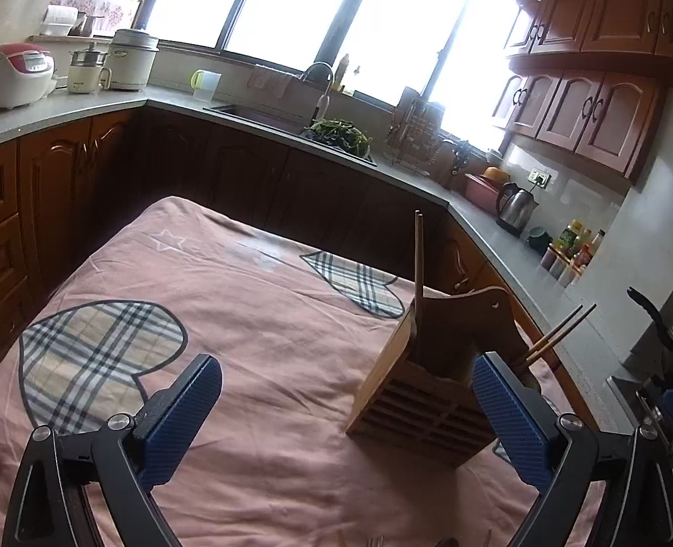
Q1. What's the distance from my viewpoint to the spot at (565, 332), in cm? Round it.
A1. Around 26 cm.

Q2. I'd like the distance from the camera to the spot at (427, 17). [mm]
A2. Around 1478 mm.

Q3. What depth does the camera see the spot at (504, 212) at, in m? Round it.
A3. Around 1.39 m.

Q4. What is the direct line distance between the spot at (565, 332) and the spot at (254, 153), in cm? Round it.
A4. Around 124 cm.

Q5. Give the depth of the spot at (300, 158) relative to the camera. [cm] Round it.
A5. Around 124 cm.

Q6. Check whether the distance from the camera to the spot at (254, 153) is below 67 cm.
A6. No.

